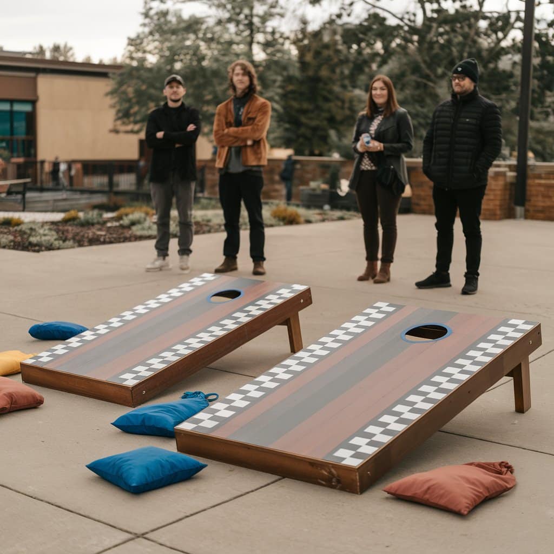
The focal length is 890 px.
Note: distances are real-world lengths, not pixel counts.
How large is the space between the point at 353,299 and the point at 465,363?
3.74m

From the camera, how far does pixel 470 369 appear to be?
4.33m

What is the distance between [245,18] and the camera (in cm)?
3525

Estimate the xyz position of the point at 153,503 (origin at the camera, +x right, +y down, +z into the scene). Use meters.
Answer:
(-0.49, 0.90, 3.54)

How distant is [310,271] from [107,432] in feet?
18.5

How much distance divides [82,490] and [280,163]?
19621 mm

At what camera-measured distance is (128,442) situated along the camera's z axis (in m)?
4.27

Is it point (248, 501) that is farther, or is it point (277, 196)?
point (277, 196)

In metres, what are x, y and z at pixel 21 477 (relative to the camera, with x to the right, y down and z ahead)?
(-1.09, 0.85, 3.81)

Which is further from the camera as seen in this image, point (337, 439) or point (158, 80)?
point (158, 80)

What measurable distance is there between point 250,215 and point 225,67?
84.1 ft

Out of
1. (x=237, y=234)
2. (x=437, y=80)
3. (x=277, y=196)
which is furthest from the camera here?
(x=437, y=80)

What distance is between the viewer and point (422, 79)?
1187 inches

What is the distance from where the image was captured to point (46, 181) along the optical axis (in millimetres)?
31297

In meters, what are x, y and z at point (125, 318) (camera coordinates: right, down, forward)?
(-0.99, 0.27, 5.84)

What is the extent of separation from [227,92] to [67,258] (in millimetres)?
24209

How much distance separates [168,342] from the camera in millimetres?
5398

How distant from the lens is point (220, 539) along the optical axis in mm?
3205

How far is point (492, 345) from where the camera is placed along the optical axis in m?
4.58

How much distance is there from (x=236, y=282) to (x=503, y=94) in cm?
2551

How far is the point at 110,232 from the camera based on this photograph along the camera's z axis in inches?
555

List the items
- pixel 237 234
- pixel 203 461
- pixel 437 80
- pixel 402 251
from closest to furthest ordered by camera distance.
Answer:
pixel 203 461 < pixel 237 234 < pixel 402 251 < pixel 437 80

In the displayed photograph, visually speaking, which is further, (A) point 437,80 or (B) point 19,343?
(A) point 437,80
